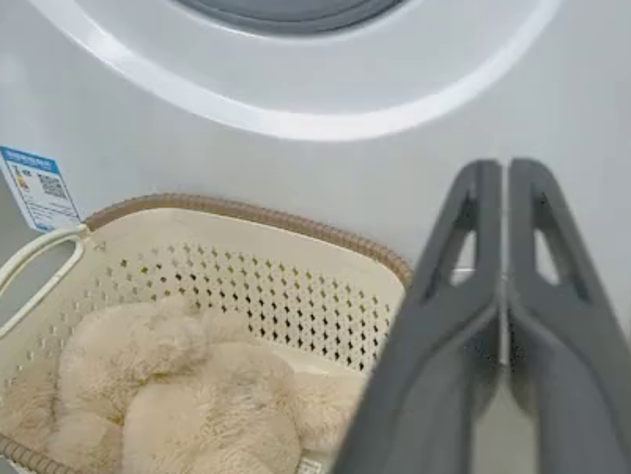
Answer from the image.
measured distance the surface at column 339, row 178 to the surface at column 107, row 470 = 260 mm
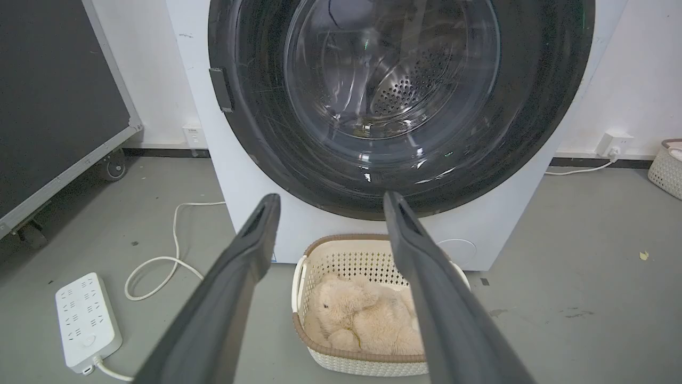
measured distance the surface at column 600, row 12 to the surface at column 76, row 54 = 1262 mm
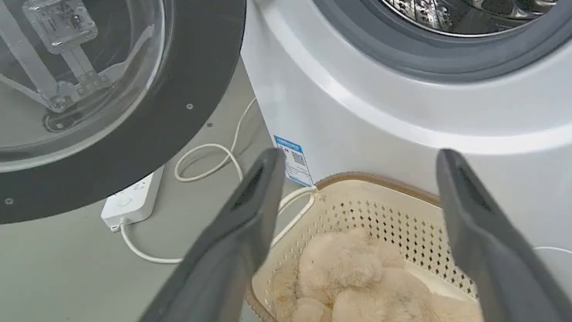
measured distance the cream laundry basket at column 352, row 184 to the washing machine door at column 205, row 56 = 261 mm
